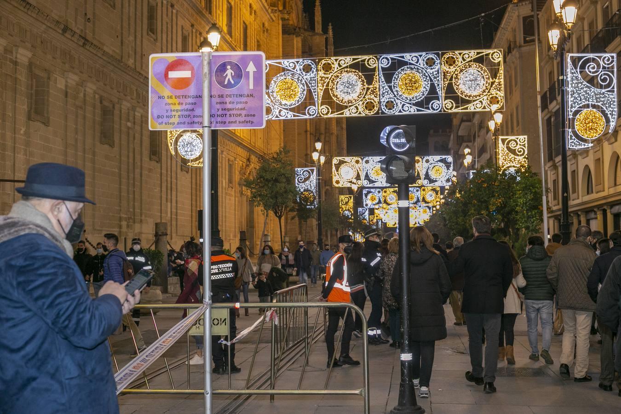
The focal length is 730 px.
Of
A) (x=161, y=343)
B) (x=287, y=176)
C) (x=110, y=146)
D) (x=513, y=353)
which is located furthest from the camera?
(x=287, y=176)

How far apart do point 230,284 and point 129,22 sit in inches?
804

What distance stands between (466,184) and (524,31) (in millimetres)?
22269

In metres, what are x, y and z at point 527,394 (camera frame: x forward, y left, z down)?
(8.41, -2.51, 2.16)

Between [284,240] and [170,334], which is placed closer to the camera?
[170,334]

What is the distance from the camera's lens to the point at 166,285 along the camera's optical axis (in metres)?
24.3

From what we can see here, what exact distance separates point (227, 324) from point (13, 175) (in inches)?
574

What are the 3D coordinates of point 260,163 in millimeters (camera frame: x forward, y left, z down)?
(52469, 3625, -3161)

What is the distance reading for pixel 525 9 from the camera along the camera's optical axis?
52000 mm

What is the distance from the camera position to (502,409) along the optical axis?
7.67m

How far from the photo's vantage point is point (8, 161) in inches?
747

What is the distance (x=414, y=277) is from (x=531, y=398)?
1.88m

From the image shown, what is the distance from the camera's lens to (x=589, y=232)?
10289 millimetres

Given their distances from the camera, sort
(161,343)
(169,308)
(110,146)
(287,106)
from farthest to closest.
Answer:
1. (110,146)
2. (287,106)
3. (169,308)
4. (161,343)

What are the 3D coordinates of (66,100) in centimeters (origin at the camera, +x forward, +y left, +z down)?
(2250, 753, -329)

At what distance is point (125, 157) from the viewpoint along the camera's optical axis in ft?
89.2

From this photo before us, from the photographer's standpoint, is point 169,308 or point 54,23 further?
point 54,23

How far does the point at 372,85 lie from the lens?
20.8 metres

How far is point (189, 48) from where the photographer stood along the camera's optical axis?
36.8 m

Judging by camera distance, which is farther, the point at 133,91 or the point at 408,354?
the point at 133,91

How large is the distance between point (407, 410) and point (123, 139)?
2178cm

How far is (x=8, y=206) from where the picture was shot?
18766 mm

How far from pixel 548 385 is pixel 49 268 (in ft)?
24.3
